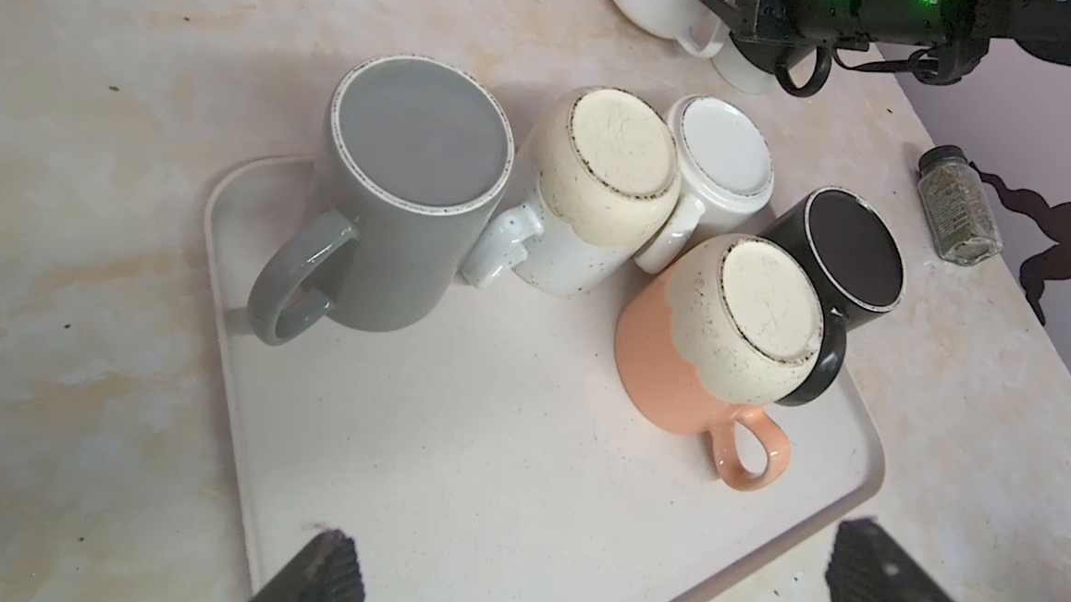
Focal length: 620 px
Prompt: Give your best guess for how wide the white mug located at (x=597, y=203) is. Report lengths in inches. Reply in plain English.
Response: Edge to edge, the white mug located at (x=597, y=203) spans 2.6 inches.

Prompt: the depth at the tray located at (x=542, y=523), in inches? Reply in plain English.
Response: From the look of it, the tray located at (x=542, y=523) is 12.4 inches from the camera.

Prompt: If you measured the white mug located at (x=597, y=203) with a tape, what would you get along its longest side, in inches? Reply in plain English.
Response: The true length of the white mug located at (x=597, y=203), not its pixel size, is 4.6 inches.

